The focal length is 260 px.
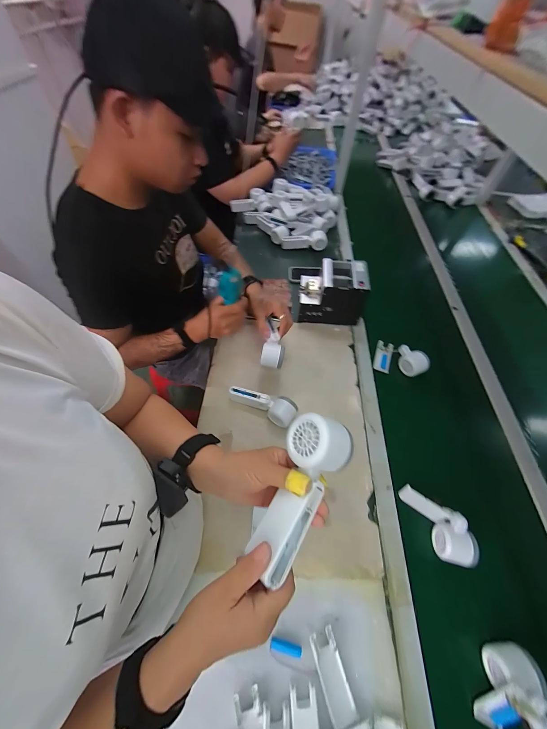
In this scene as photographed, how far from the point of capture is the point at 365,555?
488 mm

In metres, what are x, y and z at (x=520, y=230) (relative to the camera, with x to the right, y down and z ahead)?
(0.988, -0.534, 1.065)

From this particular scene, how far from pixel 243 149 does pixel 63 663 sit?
5.346ft

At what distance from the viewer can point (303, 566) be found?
479mm

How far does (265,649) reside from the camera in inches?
16.33

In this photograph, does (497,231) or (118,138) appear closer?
(118,138)

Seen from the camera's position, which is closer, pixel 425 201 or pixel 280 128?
pixel 425 201

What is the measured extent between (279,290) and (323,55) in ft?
7.467

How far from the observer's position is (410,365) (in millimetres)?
691

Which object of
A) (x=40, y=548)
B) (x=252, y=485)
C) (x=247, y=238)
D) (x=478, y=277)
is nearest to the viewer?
(x=40, y=548)

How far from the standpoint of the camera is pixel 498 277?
3.622 ft

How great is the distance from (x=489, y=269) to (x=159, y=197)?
1295mm

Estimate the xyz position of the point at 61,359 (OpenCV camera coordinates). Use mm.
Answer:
(-173, -4, 212)

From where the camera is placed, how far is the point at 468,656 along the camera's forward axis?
446 mm

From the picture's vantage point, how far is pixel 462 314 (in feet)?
2.747

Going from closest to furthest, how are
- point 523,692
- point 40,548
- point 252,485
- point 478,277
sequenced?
1. point 40,548
2. point 252,485
3. point 523,692
4. point 478,277

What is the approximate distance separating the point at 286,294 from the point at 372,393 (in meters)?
0.398

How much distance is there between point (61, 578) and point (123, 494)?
6.0cm

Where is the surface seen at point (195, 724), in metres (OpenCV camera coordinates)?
(-0.109, 0.506, 0.360)

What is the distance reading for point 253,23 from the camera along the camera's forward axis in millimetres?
1511

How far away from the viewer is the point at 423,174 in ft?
3.970

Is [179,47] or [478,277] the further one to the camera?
[478,277]

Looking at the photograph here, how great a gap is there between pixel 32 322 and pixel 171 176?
43.4 centimetres
